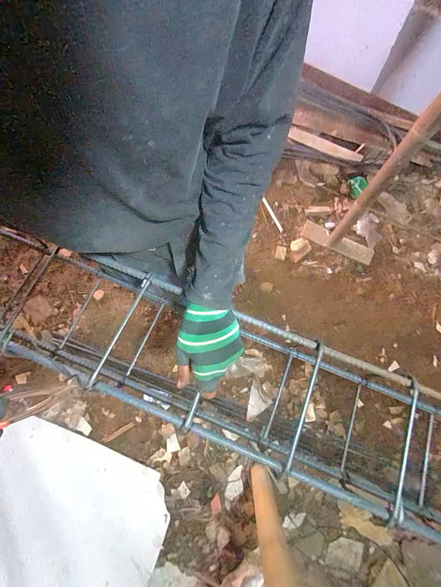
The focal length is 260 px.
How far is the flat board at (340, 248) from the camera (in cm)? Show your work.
Endpoints: (303, 227), (372, 259)
True size: about 41.1 cm
Size in the image = sqrt((372 - 303)^2 + (259 - 227)^2) = 76 px
Distance from the camera = focal length * true size / size in the image = 260 * 41.1 / 76 = 140.6 cm
